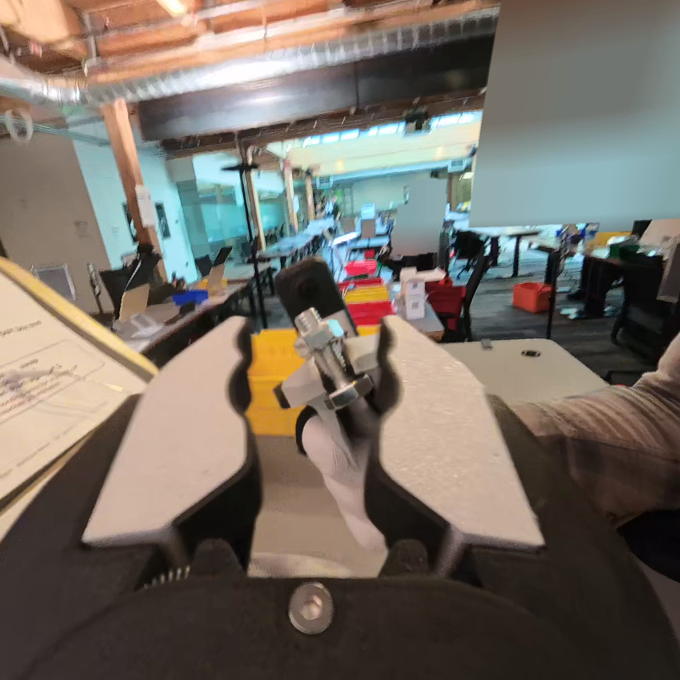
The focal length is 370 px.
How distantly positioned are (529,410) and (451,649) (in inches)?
14.02

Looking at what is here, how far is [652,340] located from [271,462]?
9.097ft

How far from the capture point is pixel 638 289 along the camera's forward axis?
98.97 inches

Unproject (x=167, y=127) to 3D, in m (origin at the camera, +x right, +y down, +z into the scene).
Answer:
(-1.939, -2.351, 4.050)

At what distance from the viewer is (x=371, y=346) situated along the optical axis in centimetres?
15.7

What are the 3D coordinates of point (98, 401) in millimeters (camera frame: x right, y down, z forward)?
(-200, 51, 288)

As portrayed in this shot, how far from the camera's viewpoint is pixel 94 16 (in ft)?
11.51

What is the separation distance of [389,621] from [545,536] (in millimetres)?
32

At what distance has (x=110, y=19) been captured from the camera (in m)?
3.58

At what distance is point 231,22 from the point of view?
3514mm

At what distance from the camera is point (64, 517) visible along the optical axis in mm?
59

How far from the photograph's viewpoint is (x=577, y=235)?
14.166 feet

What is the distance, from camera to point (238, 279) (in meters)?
4.44

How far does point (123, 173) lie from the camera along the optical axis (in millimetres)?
4017

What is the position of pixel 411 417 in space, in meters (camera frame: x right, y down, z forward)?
(0.016, 0.018, 0.085)
